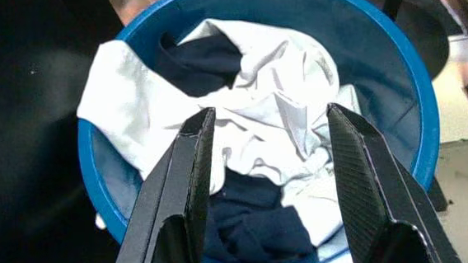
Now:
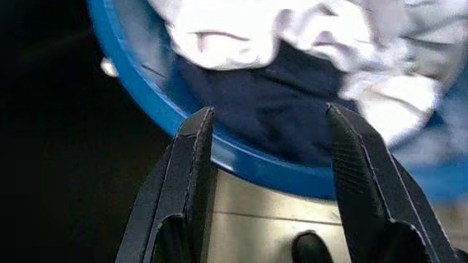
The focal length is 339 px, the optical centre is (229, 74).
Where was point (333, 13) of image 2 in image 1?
[263, 140]
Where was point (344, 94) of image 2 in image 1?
[284, 202]
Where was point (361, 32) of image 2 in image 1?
[286, 150]
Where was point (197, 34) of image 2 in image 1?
hidden
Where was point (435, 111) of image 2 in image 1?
hidden
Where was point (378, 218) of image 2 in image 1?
on the gripper
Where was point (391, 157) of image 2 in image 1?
on the gripper
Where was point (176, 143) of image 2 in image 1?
on the gripper
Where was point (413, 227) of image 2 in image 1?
on the gripper
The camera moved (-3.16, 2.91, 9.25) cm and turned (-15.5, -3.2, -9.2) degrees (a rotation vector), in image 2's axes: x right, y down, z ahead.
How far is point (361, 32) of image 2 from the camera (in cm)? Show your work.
In image 1: (286, 150)
Lens distortion: small
Without the rotation = (286, 150) rotated by (15.5, 3.2, 9.2) degrees = (298, 67)
Shift in x = 298 - 361 = -63 px
Pixels from centre = 298 - 229 = 69 px
Depth = (focal length · move right - pixels from centre · move ahead) / shift = (339 · (-3.16) - 69 · 9.25) / (-63) = (-1071.24 - 638.25) / (-63) = -1709.49 / (-63) = 27.1 cm
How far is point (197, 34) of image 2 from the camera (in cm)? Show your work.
In image 1: hidden, so can't triangulate
Depth ≈ 26.6 cm
